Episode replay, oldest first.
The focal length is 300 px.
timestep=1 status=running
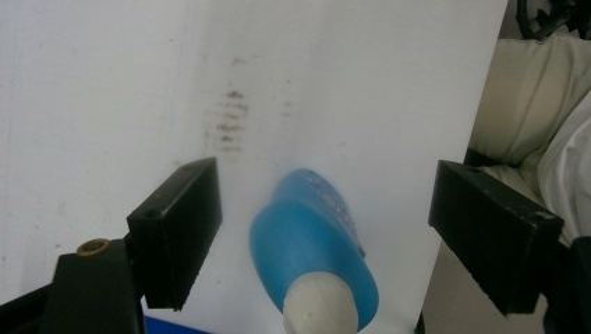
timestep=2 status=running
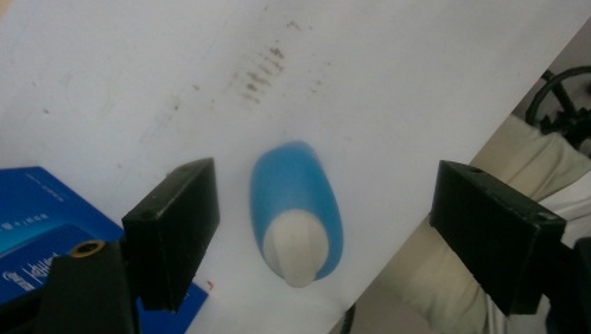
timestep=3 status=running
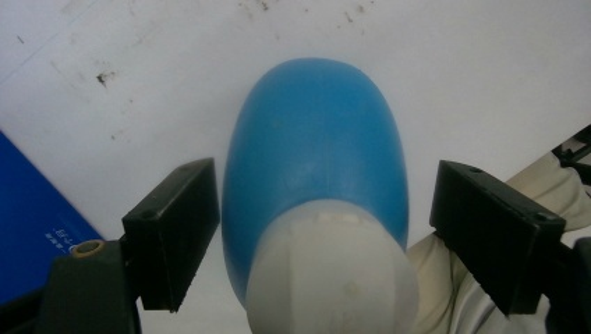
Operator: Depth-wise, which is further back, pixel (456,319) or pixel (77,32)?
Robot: pixel (456,319)
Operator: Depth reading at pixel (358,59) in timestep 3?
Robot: 22.6 cm, roughly.
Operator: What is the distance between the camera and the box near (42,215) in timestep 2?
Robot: The camera is 28.4 cm from the box near (42,215) in timestep 2.
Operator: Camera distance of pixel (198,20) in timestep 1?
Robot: The camera is 30.1 cm from pixel (198,20) in timestep 1.
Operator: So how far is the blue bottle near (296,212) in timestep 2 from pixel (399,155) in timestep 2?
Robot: It comes to 20.8 cm.
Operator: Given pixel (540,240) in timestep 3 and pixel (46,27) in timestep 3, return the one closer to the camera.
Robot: pixel (540,240) in timestep 3
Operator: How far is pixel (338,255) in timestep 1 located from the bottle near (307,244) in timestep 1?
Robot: 1.6 cm
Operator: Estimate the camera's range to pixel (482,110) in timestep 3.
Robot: Looks like 23.9 cm.
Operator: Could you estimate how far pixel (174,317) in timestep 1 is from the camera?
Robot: Maybe 34.0 cm.
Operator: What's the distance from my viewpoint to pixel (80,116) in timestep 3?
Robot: Depth: 22.3 cm.
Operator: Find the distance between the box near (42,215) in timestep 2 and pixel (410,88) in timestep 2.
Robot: They're about 38.6 cm apart.
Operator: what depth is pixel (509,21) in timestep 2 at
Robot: That's 31.1 cm.
